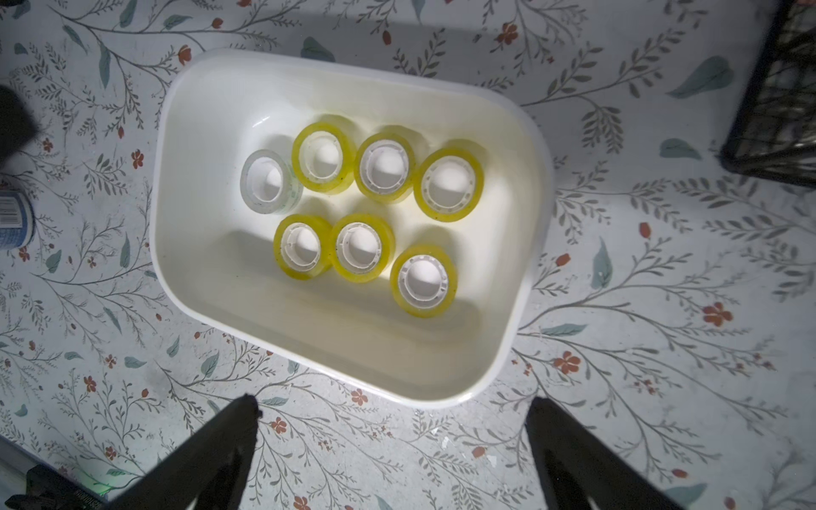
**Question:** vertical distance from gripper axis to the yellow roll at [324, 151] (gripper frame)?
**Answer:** 51 millimetres up.

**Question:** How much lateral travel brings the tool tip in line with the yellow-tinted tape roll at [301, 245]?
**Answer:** 82 millimetres to the left.

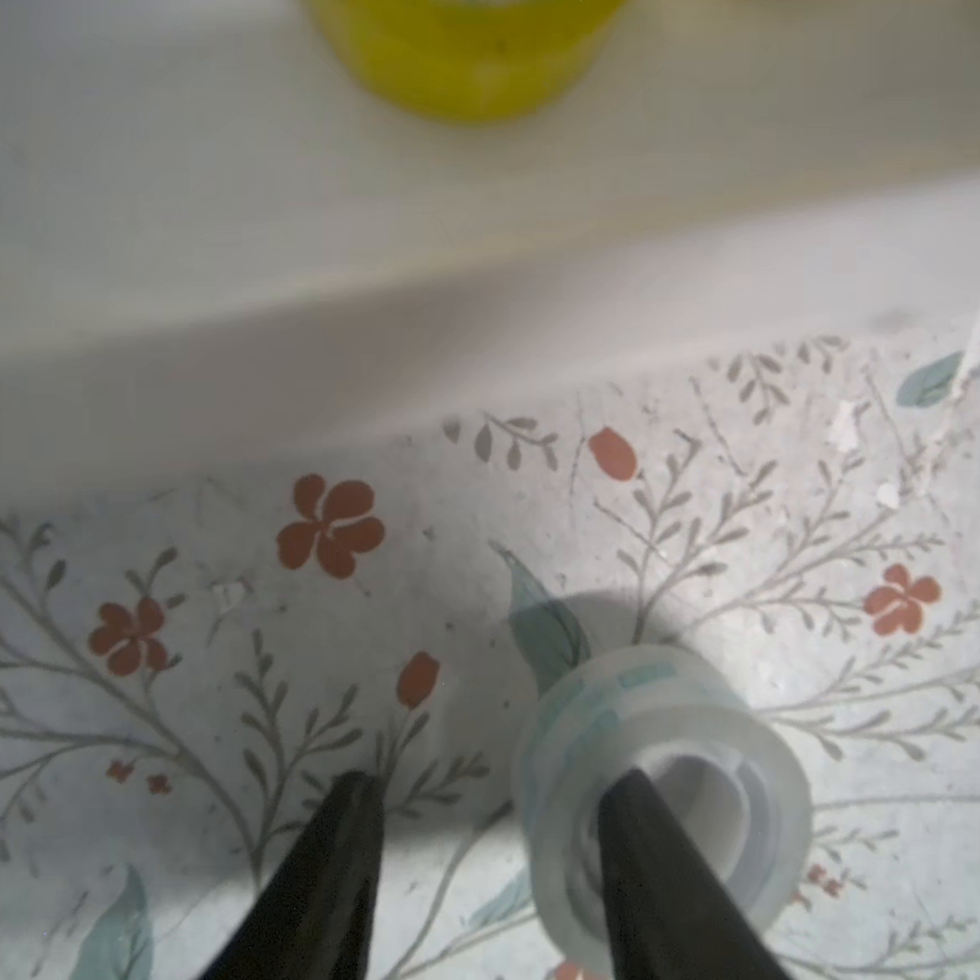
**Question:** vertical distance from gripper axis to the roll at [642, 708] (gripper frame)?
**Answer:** 20 millimetres up.

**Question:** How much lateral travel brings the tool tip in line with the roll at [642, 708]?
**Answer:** 24 millimetres to the right.

